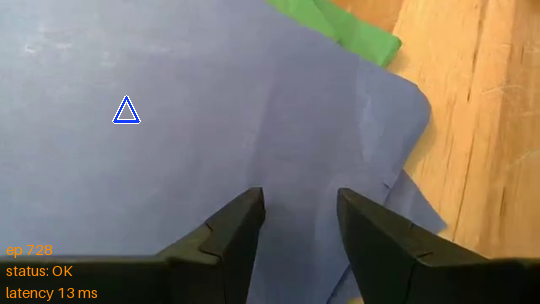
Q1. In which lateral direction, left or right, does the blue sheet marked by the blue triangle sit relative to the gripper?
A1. left

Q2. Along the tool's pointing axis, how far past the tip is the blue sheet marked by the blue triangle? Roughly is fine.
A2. about 0.03 m

